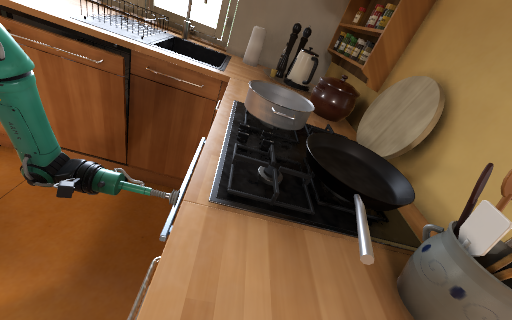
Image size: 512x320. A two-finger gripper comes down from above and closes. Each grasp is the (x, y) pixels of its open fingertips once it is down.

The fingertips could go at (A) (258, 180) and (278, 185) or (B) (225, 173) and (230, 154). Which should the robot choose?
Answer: A

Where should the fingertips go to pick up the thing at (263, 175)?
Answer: [[260, 190], [283, 199]]

